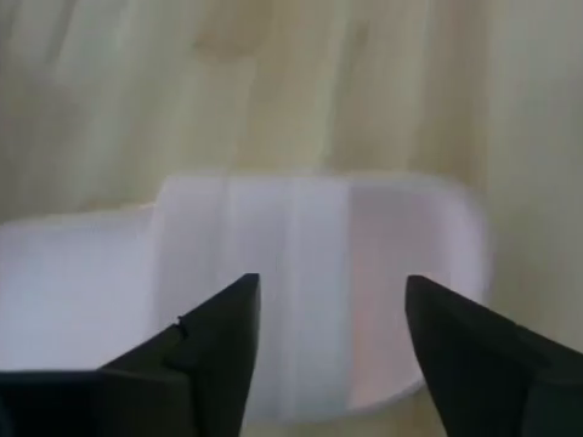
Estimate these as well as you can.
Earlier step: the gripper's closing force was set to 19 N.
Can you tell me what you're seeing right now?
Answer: I see a blurry, pale white and pinkish object with a rounded right end on a wood-grained surface, with my dark gripper fingers in front of it.
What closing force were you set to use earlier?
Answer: My gripper's closing force was set to 19 N.
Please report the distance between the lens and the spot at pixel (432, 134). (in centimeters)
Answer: 19.4 centimeters
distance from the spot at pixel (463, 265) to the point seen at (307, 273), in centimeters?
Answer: 6.8 centimeters
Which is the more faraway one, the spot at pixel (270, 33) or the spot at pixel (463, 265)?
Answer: the spot at pixel (270, 33)
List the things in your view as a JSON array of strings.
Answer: ["pale white and pinkish object", "wood-grained surface", "dark gripper fingers"]
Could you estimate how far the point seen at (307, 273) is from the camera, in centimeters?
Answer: 14.2 centimeters
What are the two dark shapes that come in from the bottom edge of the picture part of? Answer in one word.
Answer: Gripper
